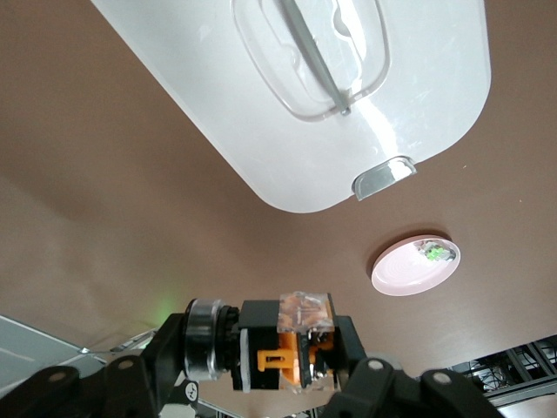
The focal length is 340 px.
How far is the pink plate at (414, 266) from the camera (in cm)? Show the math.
Actual size ≈ 18.1 cm
Opposite edges: (371, 279), (459, 250)
Apparent size = sqrt((459 - 371)^2 + (279 - 250)^2) = 93 px
Distance = focal length * actual size / apparent size = 340 * 18.1 / 93 = 66.2 cm
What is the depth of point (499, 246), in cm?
70.1
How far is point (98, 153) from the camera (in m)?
0.456
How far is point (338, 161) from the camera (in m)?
0.320
